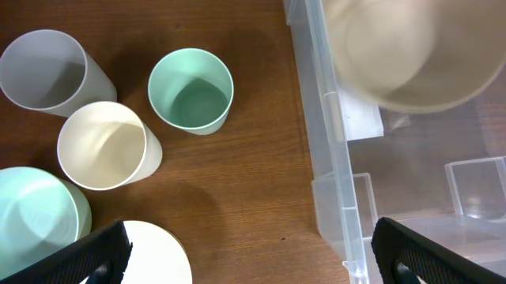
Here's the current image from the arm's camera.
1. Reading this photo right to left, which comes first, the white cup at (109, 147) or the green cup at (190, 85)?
The green cup.
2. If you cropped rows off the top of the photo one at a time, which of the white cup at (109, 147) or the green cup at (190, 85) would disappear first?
The green cup.
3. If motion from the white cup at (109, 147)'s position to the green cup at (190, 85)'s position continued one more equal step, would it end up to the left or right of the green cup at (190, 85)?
Right.
